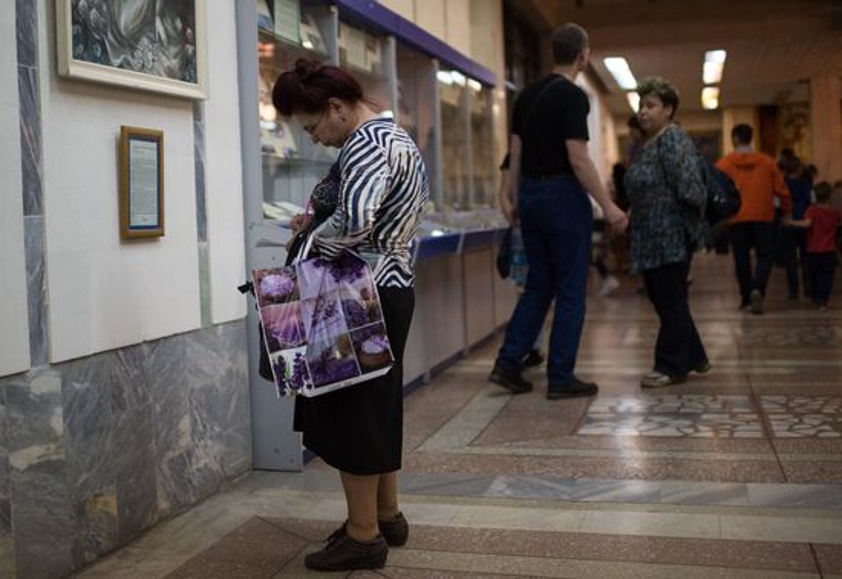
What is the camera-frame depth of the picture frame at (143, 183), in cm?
332.8
